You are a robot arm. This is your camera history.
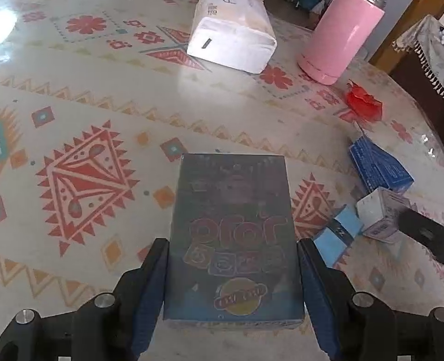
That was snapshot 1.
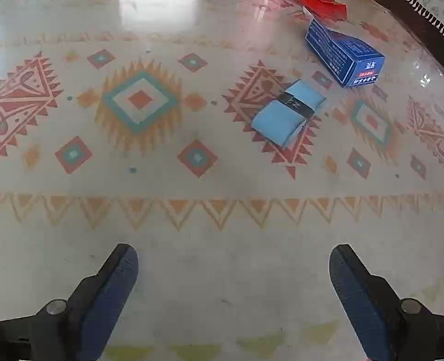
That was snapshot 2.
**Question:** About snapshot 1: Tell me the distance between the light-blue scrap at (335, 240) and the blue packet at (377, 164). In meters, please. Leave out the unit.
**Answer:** 0.109

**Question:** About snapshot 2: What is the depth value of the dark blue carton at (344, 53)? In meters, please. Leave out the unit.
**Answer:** 0.212

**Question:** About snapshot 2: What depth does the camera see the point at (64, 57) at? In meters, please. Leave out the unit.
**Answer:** 0.184

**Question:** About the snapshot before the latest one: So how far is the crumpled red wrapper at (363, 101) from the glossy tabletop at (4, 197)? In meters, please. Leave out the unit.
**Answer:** 0.434

